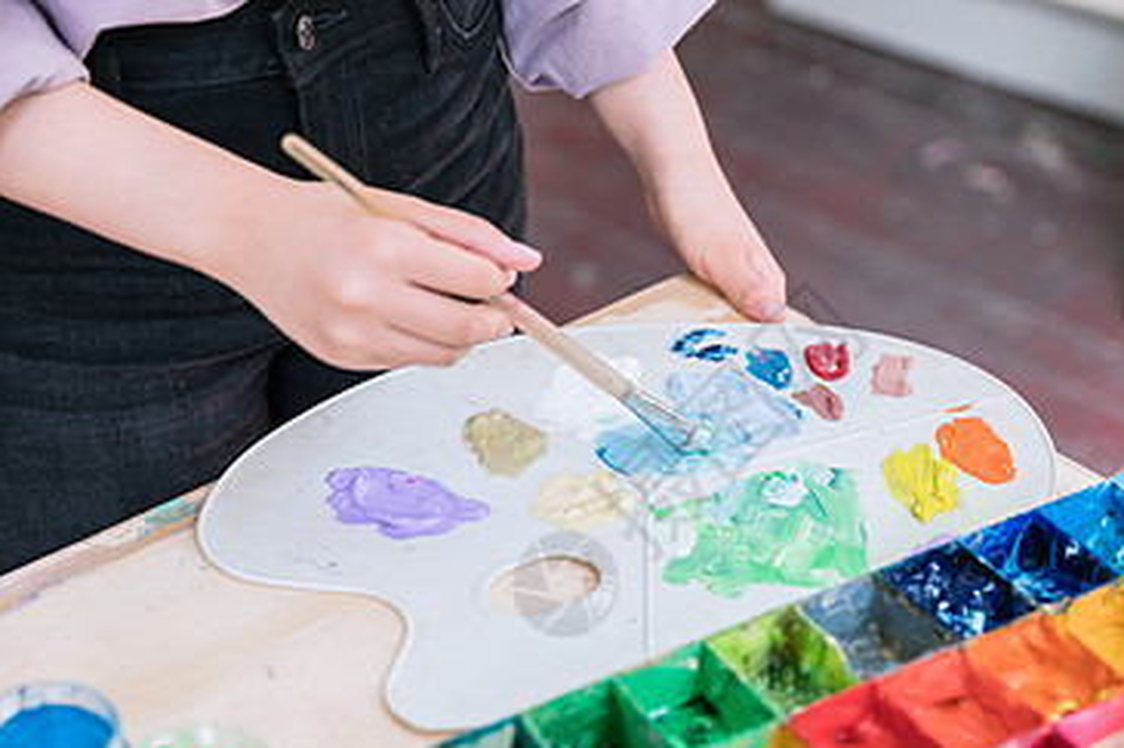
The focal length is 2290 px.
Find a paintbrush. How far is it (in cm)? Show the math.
Position in the image: (525, 318)
Edge pixels: (284, 136), (703, 450)
Apparent size = sqrt((703 - 284)**2 + (450 - 136)**2) = 524 px
True size ~ 21.7 cm
Distance from the camera = focal length * true size / apparent size = 2290 * 21.7 / 524 = 94.8 cm
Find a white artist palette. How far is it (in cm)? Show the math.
Position in the image: (626, 555)
Edge pixels: (214, 561), (1045, 432)
Apparent size = sqrt((1045 - 214)**2 + (561 - 432)**2) = 841 px
True size ~ 33.7 cm
Distance from the camera = focal length * true size / apparent size = 2290 * 33.7 / 841 = 91.8 cm
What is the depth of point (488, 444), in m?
0.97
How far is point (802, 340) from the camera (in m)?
1.04
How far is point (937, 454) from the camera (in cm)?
97.3
